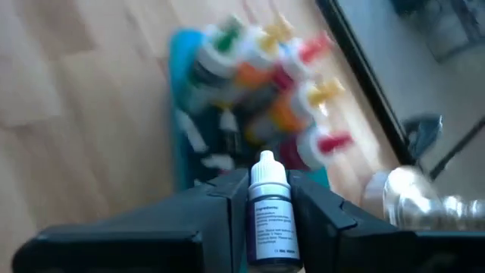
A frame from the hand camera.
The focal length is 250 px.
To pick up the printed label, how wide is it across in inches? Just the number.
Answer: 0.5
